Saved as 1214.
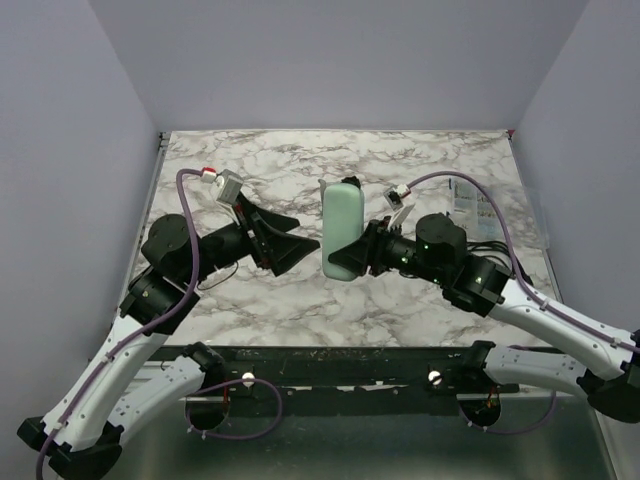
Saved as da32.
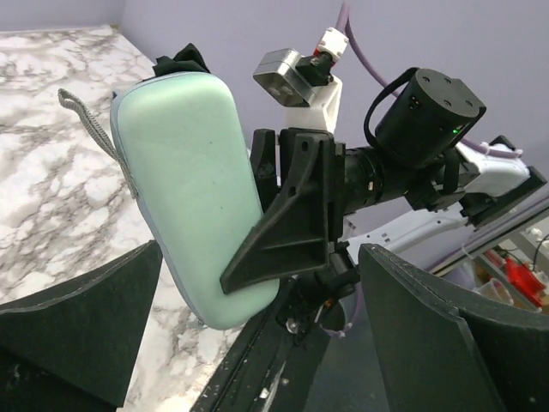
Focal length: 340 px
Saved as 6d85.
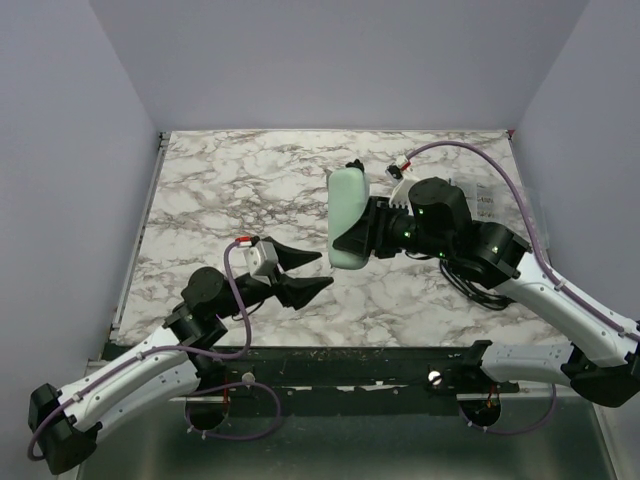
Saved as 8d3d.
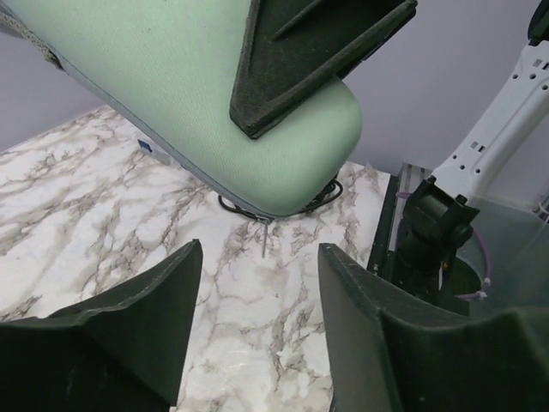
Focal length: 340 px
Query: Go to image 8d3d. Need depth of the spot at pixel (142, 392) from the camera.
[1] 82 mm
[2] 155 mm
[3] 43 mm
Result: 1
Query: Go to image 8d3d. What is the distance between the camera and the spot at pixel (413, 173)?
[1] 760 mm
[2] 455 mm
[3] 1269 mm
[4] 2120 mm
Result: 1
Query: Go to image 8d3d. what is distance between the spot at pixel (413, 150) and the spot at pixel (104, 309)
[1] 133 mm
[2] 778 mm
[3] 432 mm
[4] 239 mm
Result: 2
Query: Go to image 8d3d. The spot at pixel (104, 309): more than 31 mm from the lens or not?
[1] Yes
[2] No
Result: 1
